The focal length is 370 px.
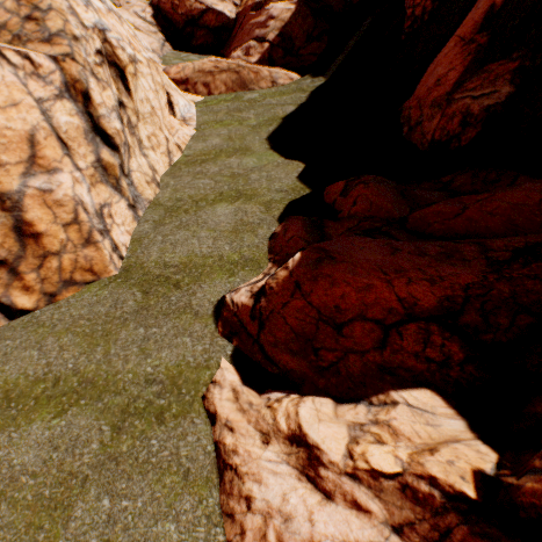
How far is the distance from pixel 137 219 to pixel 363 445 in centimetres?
794

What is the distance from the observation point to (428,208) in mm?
8420

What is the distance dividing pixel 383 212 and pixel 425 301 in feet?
10.2

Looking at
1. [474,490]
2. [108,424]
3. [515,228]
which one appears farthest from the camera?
[515,228]

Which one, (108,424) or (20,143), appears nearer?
(108,424)

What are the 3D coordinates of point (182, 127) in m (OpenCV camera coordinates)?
(-3.47, -5.60, 14.10)

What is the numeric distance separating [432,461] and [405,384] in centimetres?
140

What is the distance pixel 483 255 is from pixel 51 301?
8.50m

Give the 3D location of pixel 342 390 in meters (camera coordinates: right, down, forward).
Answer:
(1.15, 1.96, 6.26)

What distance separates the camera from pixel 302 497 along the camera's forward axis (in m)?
4.86

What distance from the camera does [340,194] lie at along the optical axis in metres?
10.2

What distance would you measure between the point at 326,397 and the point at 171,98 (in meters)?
13.8

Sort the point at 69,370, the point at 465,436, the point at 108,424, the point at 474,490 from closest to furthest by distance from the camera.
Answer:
1. the point at 474,490
2. the point at 465,436
3. the point at 108,424
4. the point at 69,370

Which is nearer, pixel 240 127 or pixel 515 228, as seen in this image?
pixel 515 228

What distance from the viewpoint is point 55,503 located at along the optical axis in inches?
195

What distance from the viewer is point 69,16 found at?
9.06 metres

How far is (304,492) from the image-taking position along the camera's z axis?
193 inches

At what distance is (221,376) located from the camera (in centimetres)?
642

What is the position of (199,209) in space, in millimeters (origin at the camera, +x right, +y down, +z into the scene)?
(-2105, -1776, 10492)

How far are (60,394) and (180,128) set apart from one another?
428 inches

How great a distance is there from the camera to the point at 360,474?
4888 millimetres

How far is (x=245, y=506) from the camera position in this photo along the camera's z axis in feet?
16.0

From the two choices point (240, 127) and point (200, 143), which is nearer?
point (200, 143)
